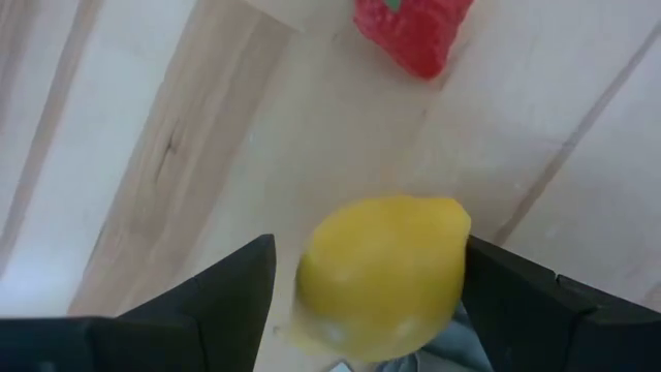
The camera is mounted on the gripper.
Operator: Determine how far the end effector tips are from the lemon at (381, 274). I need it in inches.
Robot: approximately 1.0 inches
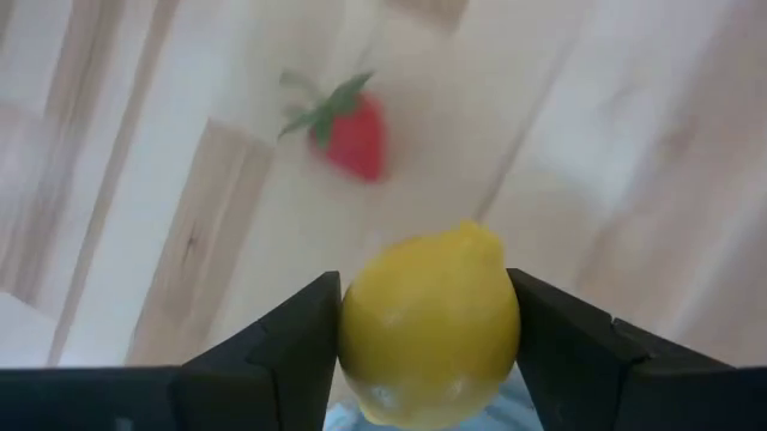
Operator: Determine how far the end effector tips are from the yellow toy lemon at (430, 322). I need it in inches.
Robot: approximately 1.1 inches
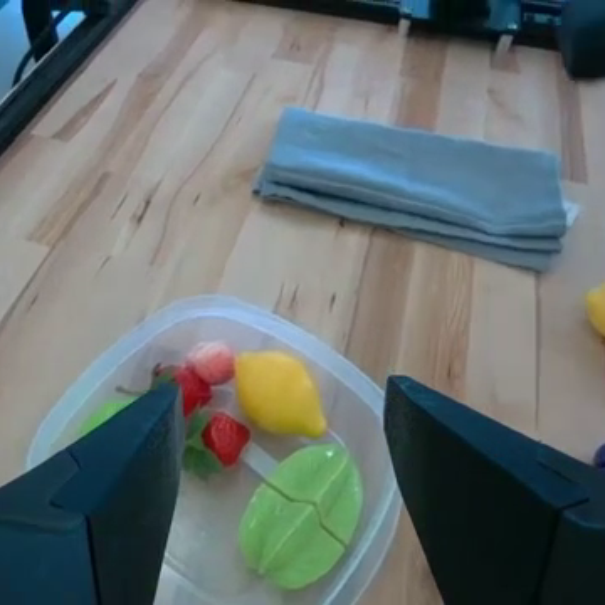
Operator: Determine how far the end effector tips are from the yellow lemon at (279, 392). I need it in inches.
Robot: approximately 7.4 inches
